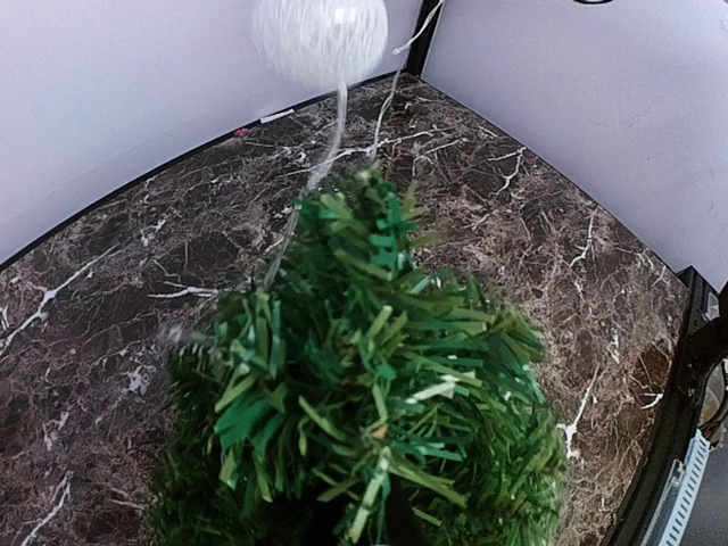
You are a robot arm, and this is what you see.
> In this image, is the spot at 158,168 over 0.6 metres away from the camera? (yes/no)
No
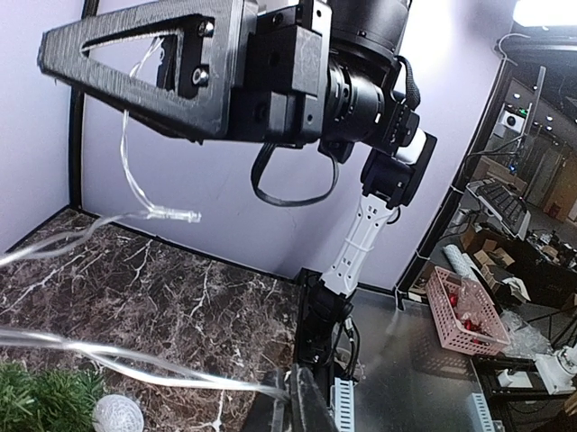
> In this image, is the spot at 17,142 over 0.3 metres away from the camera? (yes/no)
Yes
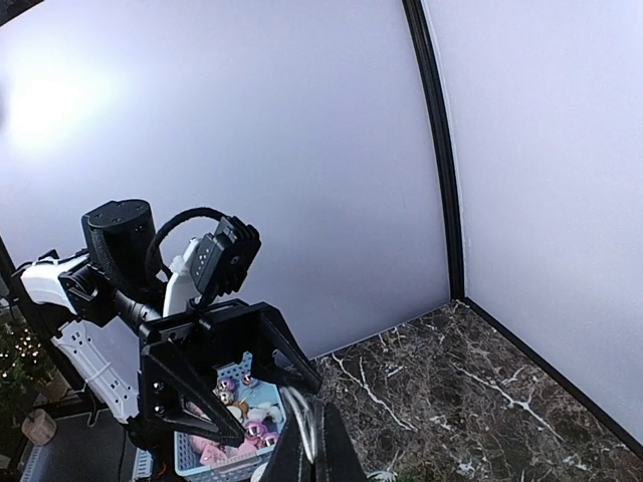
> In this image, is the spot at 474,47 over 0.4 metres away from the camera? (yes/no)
Yes
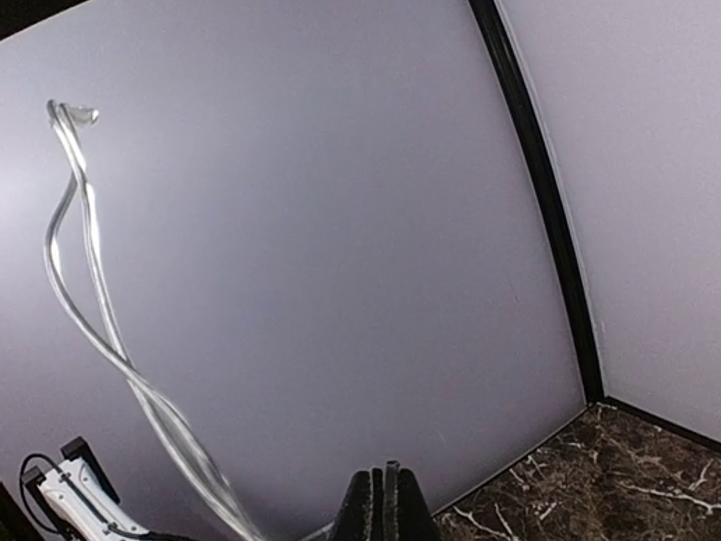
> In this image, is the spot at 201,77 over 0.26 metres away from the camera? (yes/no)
Yes
